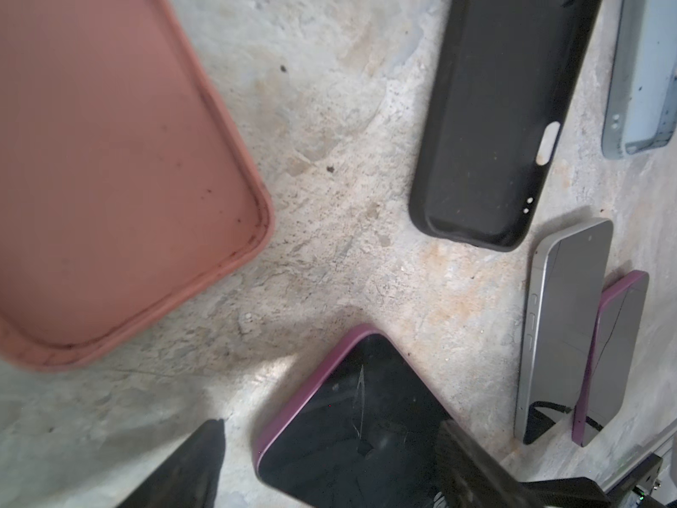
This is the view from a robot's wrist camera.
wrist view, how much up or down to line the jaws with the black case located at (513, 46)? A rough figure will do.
11 cm up
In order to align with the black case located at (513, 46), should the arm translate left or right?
right
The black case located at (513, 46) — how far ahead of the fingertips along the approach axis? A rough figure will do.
approx. 9 cm
